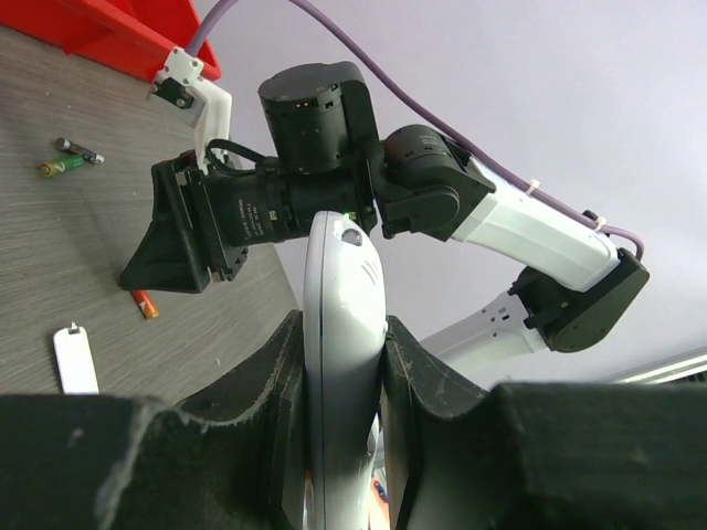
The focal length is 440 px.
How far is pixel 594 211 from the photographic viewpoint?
0.78 metres

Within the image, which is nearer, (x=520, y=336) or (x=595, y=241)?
(x=595, y=241)

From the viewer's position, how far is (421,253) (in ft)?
2.70

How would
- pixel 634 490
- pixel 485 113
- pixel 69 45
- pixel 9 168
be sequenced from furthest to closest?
pixel 485 113
pixel 69 45
pixel 9 168
pixel 634 490

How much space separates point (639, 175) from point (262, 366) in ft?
2.86

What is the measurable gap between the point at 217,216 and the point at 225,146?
0.172 ft

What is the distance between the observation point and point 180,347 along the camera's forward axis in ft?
1.35

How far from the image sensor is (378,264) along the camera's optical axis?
0.11 meters

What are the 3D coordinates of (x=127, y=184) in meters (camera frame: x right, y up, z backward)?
(-0.222, 0.081, -0.421)

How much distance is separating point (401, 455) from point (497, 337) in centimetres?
42.1

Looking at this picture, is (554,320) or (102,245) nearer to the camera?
(102,245)

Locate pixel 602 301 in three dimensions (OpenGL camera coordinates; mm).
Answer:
(235, -33, -408)

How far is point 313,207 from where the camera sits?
315 millimetres

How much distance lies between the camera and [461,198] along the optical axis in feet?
1.04

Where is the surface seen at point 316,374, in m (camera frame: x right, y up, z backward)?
(-0.008, -0.024, -0.095)

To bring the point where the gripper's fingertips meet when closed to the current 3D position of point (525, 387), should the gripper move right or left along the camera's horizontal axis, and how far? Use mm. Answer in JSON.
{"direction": "right", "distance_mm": 17}

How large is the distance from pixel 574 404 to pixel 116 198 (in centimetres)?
44.0

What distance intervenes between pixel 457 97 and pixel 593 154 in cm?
26.1

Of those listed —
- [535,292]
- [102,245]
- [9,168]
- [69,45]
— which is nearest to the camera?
[9,168]

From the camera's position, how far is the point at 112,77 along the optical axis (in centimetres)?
46.2

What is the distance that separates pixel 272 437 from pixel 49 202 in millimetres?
334

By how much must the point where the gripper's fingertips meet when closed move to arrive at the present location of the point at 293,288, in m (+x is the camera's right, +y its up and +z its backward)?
(-0.113, -0.022, -0.676)

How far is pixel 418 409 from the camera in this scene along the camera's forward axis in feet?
0.21

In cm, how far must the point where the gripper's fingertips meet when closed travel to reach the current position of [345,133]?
17.2

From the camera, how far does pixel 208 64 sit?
534 mm

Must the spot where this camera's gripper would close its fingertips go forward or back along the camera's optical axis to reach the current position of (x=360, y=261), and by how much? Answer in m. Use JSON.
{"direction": "back", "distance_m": 0.050}

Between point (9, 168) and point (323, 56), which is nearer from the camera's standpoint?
point (9, 168)
